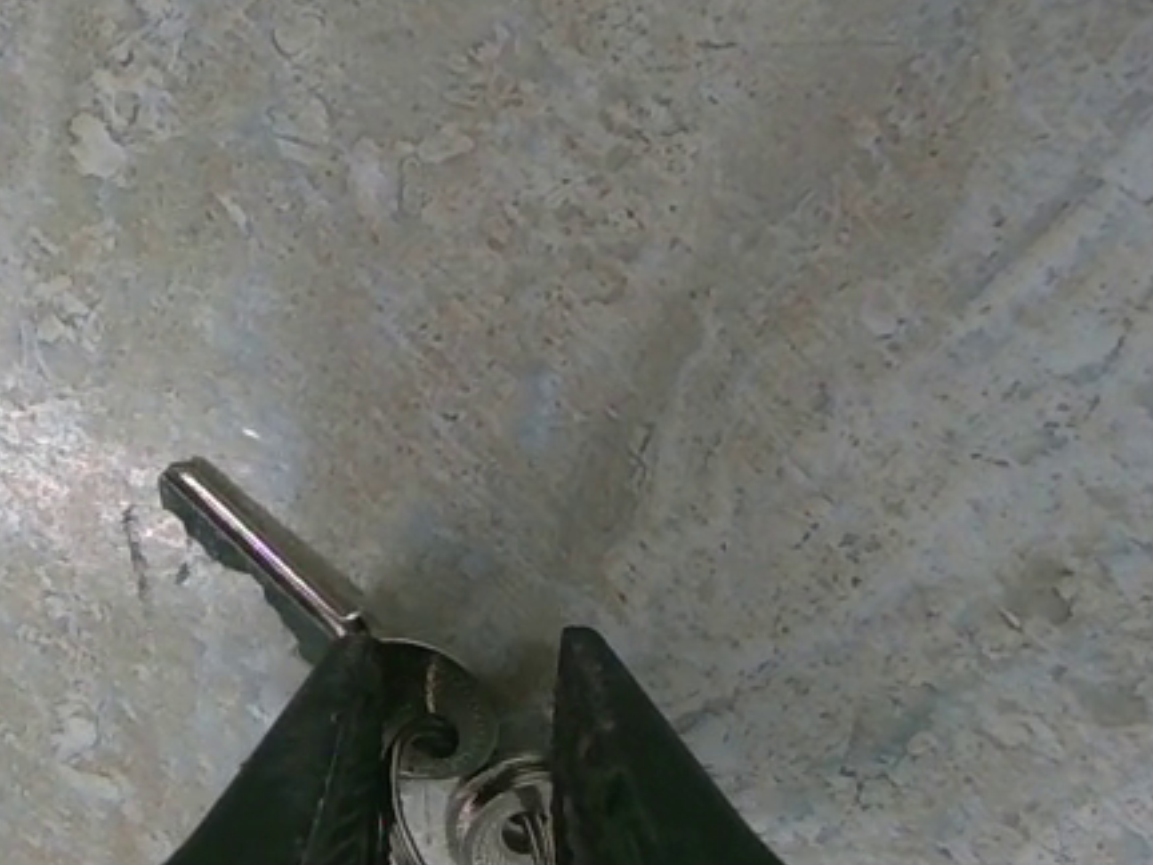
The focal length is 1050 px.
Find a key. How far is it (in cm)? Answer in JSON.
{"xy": [313, 599], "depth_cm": 9.8}
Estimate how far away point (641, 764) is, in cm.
6.8
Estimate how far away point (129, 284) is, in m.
0.09
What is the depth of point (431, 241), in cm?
8.9
